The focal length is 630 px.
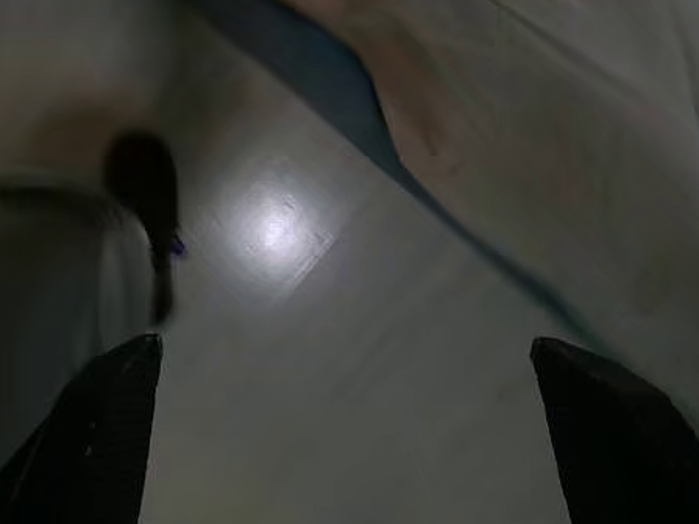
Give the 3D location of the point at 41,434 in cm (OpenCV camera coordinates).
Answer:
(-3.9, 2.2, 7.7)

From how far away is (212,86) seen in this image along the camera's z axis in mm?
580

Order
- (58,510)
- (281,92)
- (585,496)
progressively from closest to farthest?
(58,510)
(585,496)
(281,92)

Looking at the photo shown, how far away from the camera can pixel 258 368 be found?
2.183 feet

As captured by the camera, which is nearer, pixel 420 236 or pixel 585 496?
pixel 585 496

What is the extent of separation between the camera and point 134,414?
9.5cm

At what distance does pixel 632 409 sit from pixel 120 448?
7.0 centimetres

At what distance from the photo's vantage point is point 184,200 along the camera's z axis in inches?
23.64

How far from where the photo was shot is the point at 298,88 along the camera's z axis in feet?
1.943

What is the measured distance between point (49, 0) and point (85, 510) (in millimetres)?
590

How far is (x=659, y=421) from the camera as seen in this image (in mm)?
85

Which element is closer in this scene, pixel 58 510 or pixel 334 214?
pixel 58 510

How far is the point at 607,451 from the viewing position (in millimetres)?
89

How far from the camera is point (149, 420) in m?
0.104

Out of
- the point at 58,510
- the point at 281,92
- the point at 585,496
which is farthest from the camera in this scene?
the point at 281,92

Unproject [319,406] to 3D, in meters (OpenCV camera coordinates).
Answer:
(-0.034, 0.159, 0.696)

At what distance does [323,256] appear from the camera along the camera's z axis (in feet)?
2.133

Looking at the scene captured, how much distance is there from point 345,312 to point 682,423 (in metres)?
0.588

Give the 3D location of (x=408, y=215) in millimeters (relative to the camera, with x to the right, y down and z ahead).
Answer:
(58, -46, 648)

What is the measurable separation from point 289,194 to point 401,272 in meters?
0.144

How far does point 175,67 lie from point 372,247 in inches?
10.17

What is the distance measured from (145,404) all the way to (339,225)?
1.792ft

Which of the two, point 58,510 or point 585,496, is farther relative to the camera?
point 585,496
